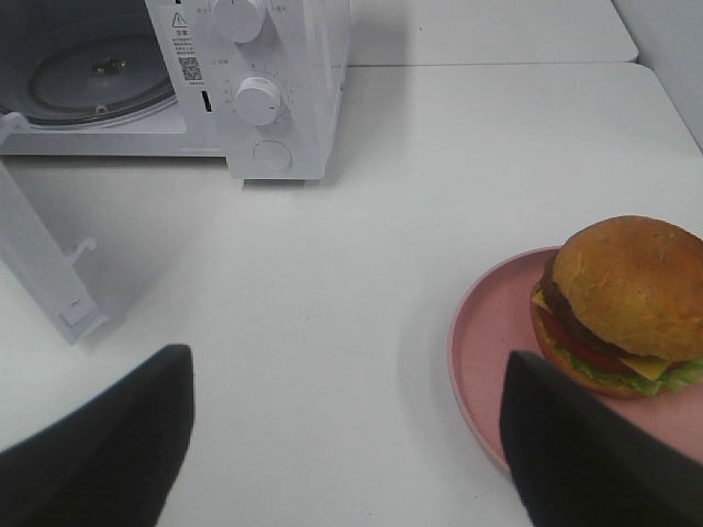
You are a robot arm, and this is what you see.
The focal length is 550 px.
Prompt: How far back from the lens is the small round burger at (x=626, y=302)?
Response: Approx. 31.6 cm.

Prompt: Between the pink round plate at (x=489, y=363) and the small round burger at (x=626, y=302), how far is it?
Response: Approx. 10.5 cm.

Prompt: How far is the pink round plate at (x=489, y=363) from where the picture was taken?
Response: Approx. 38.6 cm.

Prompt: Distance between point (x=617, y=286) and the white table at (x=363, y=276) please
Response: Approx. 19.9 cm.

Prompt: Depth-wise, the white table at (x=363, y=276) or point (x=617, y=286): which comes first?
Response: Point (x=617, y=286).

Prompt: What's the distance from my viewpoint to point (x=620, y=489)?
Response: Approx. 7.7 cm.

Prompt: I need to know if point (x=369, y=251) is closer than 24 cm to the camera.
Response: Nope.

